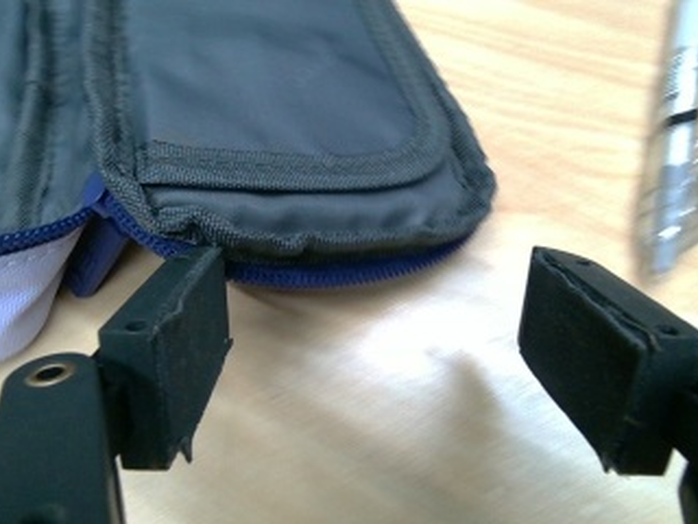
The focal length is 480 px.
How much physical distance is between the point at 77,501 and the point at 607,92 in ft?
0.625

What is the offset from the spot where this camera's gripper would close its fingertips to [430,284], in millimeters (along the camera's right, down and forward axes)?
(17, 0, 17)

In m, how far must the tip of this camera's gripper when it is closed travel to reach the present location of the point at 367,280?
0.010

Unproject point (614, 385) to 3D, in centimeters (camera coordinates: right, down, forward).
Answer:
(3.9, 1.8, 7.1)

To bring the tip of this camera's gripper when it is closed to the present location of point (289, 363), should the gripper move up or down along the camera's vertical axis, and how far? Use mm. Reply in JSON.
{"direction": "down", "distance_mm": 19}

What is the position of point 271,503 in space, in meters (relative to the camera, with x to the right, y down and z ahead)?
(-0.017, 0.053, 0.103)

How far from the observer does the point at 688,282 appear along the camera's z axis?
5.26 inches

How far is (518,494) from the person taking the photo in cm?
10.6

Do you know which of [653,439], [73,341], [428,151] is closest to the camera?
[653,439]

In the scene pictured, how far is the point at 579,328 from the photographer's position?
0.259ft

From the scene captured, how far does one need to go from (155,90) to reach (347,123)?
58 mm

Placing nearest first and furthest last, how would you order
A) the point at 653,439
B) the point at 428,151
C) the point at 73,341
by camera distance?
the point at 653,439, the point at 73,341, the point at 428,151

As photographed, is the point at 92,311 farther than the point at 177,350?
Yes

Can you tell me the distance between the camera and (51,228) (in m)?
0.099

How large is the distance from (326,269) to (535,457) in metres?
0.065

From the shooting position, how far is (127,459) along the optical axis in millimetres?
67

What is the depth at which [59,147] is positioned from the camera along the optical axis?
0.129 metres

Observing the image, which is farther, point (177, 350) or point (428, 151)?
point (428, 151)

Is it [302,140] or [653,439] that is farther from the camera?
[302,140]

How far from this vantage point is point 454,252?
0.441ft

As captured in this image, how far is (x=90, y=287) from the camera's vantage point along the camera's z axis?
120mm

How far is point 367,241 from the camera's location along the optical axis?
4.15 inches

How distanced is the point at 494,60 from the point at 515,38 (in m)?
0.017

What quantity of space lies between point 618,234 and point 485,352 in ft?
0.188

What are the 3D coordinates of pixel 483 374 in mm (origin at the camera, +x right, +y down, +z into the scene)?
(33, 28, 119)

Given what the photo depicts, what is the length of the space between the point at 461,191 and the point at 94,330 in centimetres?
9.9

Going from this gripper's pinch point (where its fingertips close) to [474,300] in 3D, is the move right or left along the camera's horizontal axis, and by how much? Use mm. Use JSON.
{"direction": "right", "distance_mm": 28}
